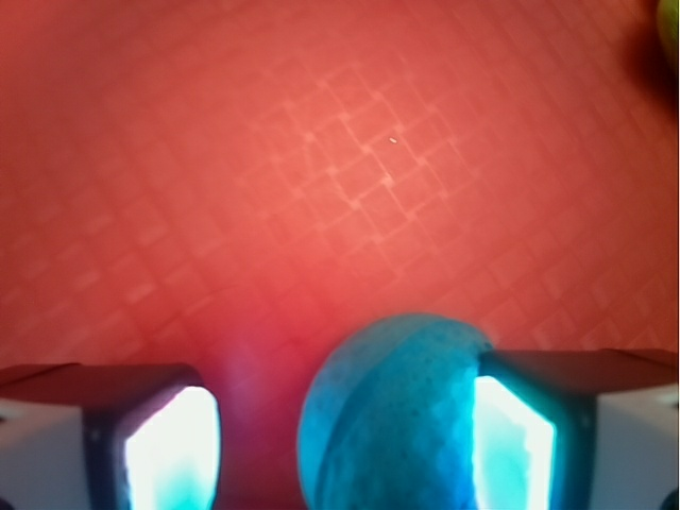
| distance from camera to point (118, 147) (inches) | 3.6 |
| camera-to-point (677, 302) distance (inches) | 3.9 |
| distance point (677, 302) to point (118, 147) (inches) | 6.8 |
